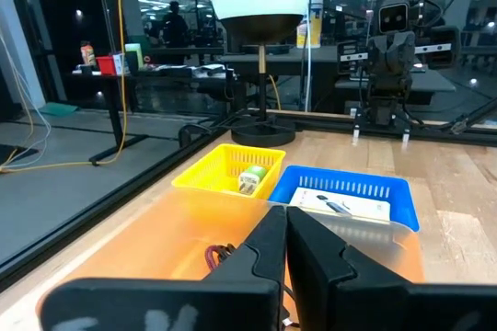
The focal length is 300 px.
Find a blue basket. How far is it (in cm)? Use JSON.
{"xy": [378, 188], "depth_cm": 38.6}
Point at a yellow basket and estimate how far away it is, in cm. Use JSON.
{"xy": [213, 175], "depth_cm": 46.6}
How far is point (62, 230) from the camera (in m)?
0.35
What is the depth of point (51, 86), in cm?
463.2
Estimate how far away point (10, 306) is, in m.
0.27
